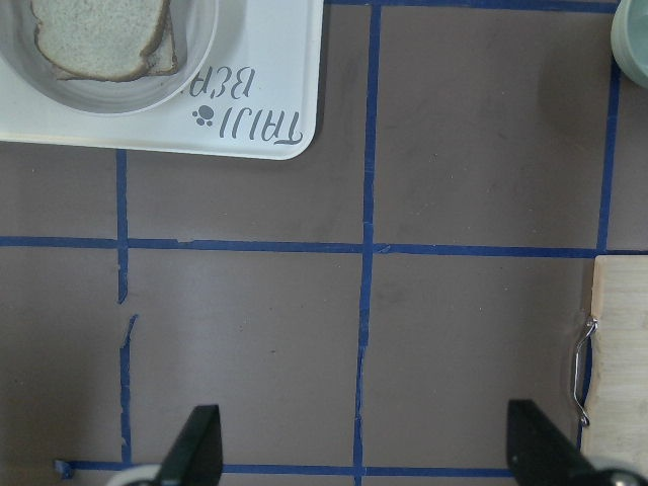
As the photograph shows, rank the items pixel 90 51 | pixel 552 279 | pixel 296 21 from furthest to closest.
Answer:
pixel 552 279 → pixel 296 21 → pixel 90 51

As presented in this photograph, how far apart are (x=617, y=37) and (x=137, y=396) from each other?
0.579 metres

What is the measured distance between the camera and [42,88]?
0.444 m

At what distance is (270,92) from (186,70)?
8.2 centimetres

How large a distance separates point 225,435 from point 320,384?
0.113 m

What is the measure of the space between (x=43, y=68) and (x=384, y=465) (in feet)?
1.713

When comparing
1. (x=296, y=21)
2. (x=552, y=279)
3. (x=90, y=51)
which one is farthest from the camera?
(x=552, y=279)

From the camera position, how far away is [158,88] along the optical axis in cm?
45.1

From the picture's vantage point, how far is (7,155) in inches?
17.95

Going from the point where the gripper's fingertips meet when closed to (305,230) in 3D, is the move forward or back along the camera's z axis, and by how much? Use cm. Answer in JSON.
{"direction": "forward", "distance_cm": 30.7}

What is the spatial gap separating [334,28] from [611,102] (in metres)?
0.277

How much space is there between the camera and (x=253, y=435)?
0.490 metres

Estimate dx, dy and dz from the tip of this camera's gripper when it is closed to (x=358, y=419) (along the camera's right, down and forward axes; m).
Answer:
(0.022, 0.126, 0.329)

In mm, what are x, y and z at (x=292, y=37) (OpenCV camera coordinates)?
(-32, -194, 446)

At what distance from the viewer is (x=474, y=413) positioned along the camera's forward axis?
49.0cm

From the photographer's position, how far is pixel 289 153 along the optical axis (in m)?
0.456

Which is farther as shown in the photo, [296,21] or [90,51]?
[296,21]

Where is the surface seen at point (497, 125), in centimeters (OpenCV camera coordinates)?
(16.7, -11.5, 45.7)

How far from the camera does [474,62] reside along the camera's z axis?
1.479 feet

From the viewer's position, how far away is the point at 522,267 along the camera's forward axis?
473 millimetres

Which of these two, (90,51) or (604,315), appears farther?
(604,315)

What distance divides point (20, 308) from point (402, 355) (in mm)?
386

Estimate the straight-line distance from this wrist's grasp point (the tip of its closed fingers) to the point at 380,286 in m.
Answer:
0.317

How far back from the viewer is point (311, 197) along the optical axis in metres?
0.464

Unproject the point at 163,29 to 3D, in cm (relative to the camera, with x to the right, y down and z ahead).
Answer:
(-14.4, -18.9, 41.6)

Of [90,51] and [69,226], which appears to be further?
[69,226]

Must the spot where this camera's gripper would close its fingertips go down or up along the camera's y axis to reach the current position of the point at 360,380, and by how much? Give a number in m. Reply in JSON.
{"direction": "down", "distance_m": 0.084}
